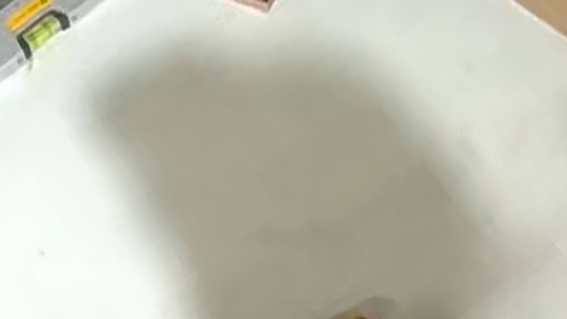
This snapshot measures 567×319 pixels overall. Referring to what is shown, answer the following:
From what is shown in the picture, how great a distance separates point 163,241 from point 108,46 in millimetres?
196

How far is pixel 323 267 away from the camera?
0.78 meters

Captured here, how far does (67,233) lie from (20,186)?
0.202ft

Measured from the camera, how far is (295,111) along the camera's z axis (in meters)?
0.82

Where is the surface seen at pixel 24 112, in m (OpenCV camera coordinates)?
(-0.238, -0.043, 0.822)

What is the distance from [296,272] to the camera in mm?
780

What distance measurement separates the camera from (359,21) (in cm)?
86.8

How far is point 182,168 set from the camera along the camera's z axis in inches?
32.18

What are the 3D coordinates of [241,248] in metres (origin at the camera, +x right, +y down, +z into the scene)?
(-0.037, 0.077, 0.786)

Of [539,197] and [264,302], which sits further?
[539,197]

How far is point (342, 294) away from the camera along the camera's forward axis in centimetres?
77.5

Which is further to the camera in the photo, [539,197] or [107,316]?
[539,197]

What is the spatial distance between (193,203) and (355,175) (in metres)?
0.14

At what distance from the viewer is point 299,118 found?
2.700 feet

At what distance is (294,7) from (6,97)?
0.28 m

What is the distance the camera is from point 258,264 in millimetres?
781

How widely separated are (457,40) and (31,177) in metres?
0.42

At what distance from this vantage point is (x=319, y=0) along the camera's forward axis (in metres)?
0.87

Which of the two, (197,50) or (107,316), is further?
(197,50)

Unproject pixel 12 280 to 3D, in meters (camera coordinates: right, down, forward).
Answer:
(-0.239, 0.106, 0.790)

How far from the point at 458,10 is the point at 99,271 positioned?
0.42 meters
